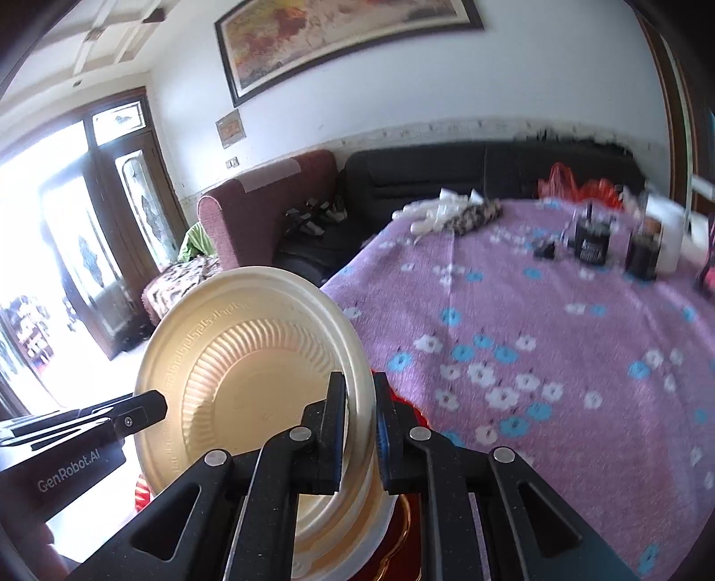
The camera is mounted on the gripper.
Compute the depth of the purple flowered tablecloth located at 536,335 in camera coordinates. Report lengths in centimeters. 22.1 centimeters, roughly.
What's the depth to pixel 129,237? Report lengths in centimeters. Roughly 207.4 centimeters.
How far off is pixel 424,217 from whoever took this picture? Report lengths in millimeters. 515 millimeters or so.
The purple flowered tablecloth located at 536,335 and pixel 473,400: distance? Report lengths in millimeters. approx 99 millimeters
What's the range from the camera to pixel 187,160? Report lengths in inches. Roughly 87.1 inches.
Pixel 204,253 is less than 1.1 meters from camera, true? Nope.
